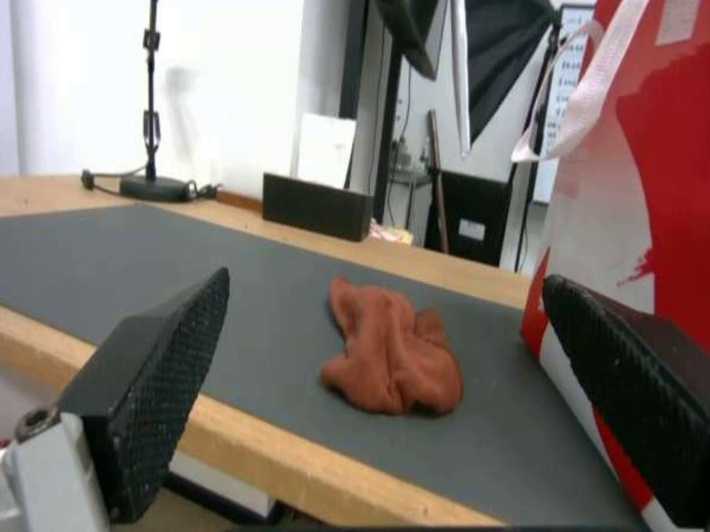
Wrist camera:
Input: Camera distance of the bag at (672, 178) (centimeters)?
Output: about 24.5 cm
Input: Camera distance of the towel at (395, 355) (centimeters)?
Output: about 32.1 cm
Input: Camera distance of the spot at pixel (497, 245) (centimeters)?
Output: about 265.9 cm
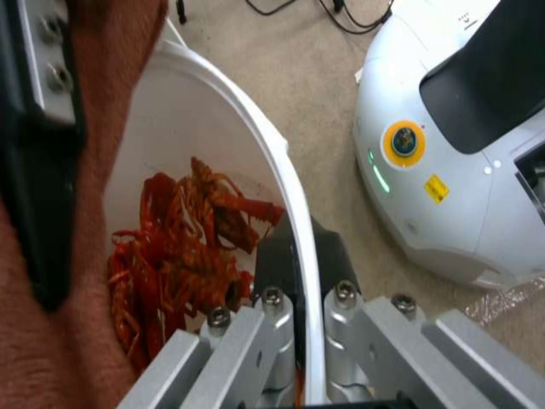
Input: Camera distance of the spot at pixel (434, 138) (centimeters)?
Output: about 57.1 cm
Input: Camera distance of the spot at pixel (535, 330) (centimeters)?
Output: about 65.0 cm
Input: Camera distance of the spot at pixel (390, 76) (centimeters)?
Output: about 64.1 cm
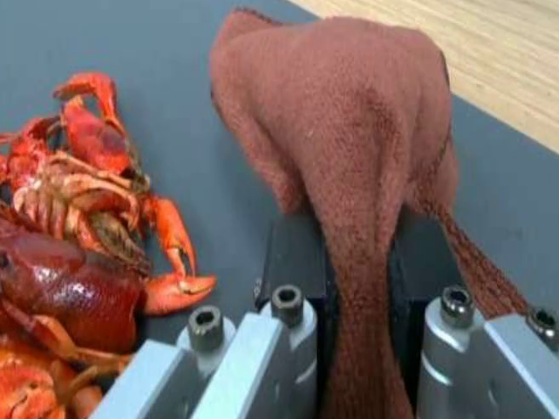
Input: Camera distance of the rust-red towel at (348, 117) (centimeters)?
Output: about 11.1 cm
Input: Camera distance of the spot at pixel (362, 155) (centimeters)?
Output: about 11.0 cm
Input: Camera distance of the spot at pixel (128, 327) (centimeters)?
Output: about 15.9 cm
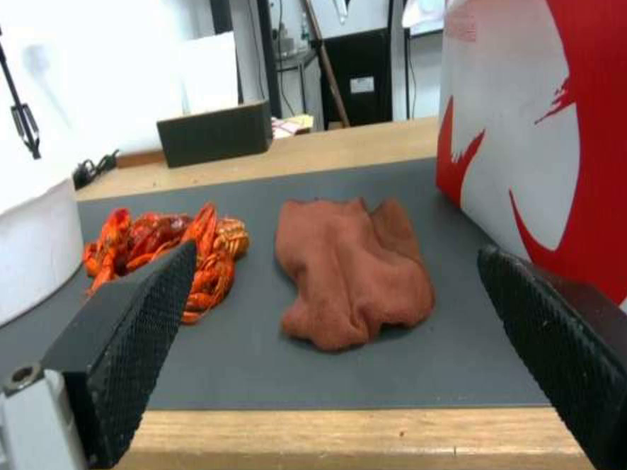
Input: Camera distance of the rust-red towel at (351, 267) (centimeters)?
Output: about 29.0 cm
Input: Camera distance of the spot at pixel (623, 20) (centimeters)?
Output: about 18.8 cm
Input: Camera distance of the spot at pixel (466, 267) (centimeters)?
Output: about 32.1 cm
